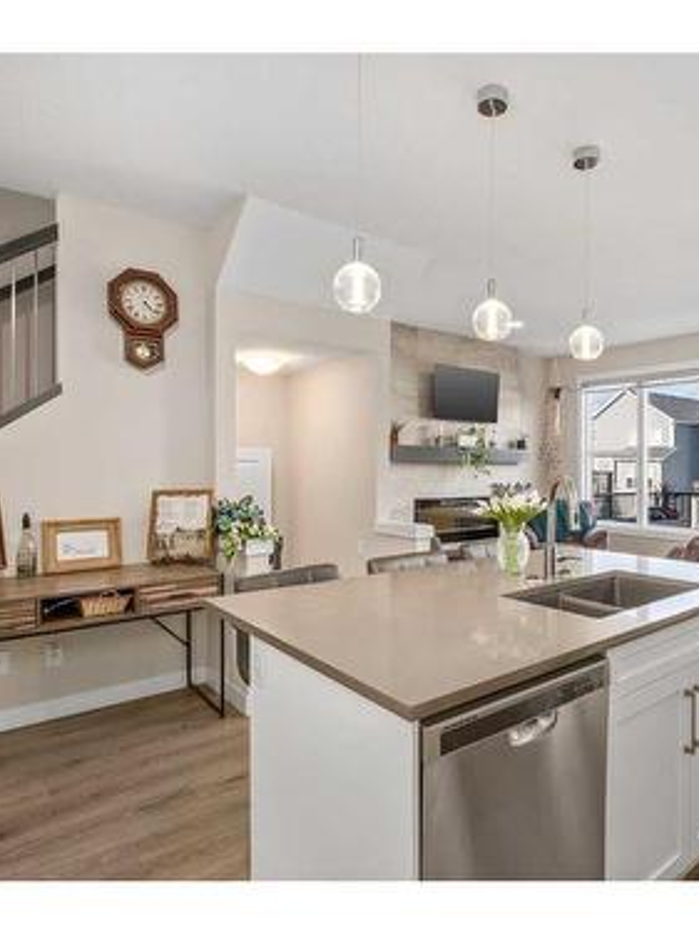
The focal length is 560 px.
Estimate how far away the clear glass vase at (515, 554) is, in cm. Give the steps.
Endpoints: (513, 528), (513, 575)
True size ≈ 20.1 cm
Size in the image = 575 - 528 = 47 px
Depth = focal length * true size / size in the image = 560 * 20.1 / 47 = 239.5 cm
